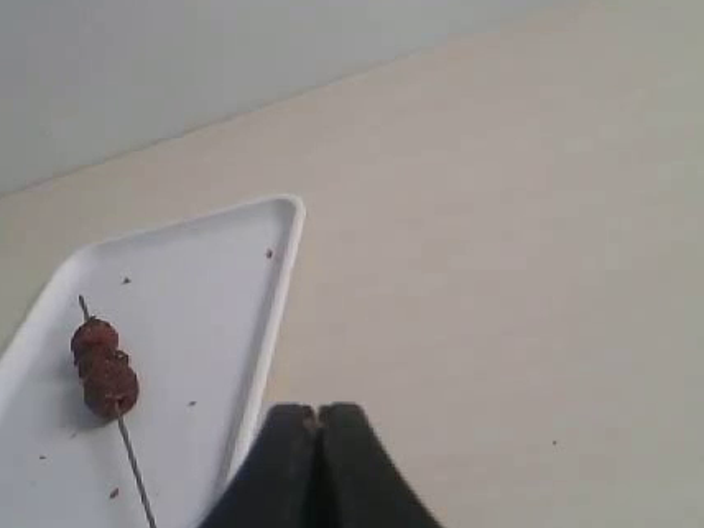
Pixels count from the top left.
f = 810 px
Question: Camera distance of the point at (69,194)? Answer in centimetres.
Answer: 67.7 cm

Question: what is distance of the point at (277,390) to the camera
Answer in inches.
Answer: 15.7 in

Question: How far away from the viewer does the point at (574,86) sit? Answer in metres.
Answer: 0.528 m

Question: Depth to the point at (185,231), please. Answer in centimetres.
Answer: 55.4 cm

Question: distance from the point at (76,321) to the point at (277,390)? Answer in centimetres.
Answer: 18.3 cm

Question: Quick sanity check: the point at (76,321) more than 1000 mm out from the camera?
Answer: nope

